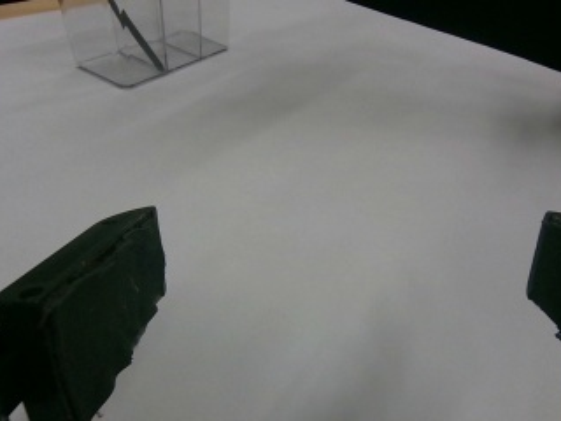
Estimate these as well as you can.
Depth estimate for the surface at (526,211), please. In centimeters, please. Reply in plain English.
Answer: Roughly 24.3 cm.
Depth to the box near (144,44), please. In centimeters, please. Reply in plain English.
Answer: It's about 29.6 cm away.
The surface at (25,262) is how far from the camera in centimeters? Reply in plain English.
Answer: 17.9 cm from the camera.
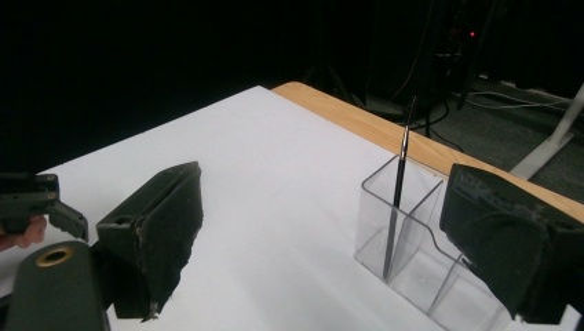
Depth estimate for the box near (413,233), please. In centimeters, please. Reply in plain English.
Answer: Roughly 22.1 cm.
Depth to the surface at (211,251), please. In centimeters, please. Reply in plain English.
Answer: It's about 32.3 cm away.
The surface at (222,253) is how far from the camera in centimeters? Reply in plain English.
Answer: 32.1 cm from the camera.
